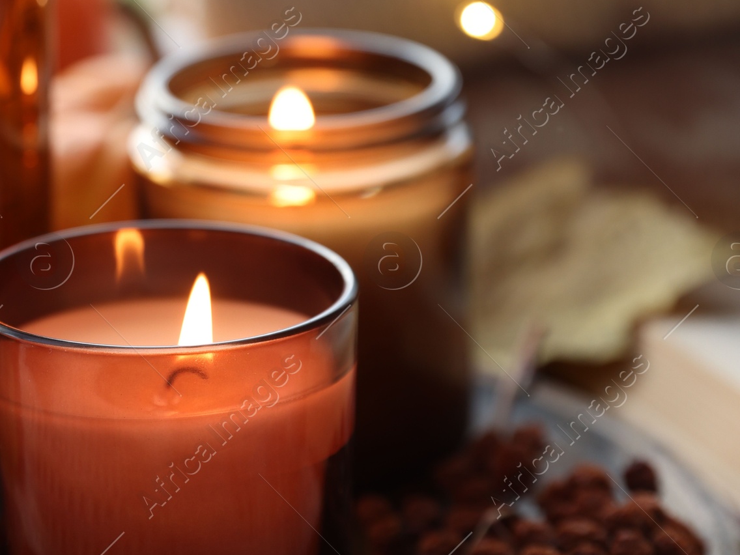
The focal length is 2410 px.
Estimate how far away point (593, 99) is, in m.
0.71
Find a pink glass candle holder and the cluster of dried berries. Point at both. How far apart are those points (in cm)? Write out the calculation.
Pink glass candle holder: pixel (165, 479), depth ≈ 45.1 cm
Cluster of dried berries: pixel (526, 553), depth ≈ 49.6 cm
Gap across the image ≈ 7.7 cm
Depth gap = 49.6 − 45.1 = 4.5 cm
Distance = √(gap across the image² + depth gap²) = √(7.7² + 4.5²) = 8.9 cm
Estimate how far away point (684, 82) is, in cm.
71.5
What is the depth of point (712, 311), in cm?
65.6
